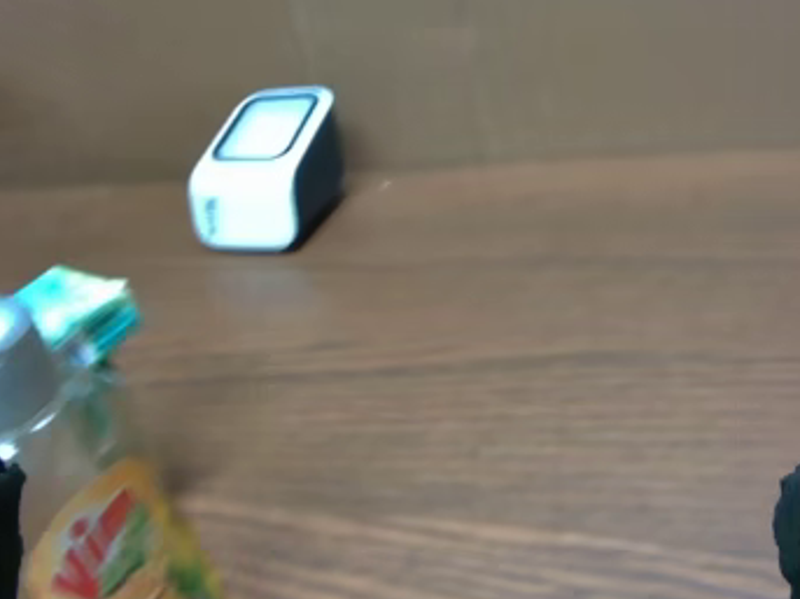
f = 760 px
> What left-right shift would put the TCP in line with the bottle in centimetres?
left by 10.3cm
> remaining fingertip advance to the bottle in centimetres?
8.8cm
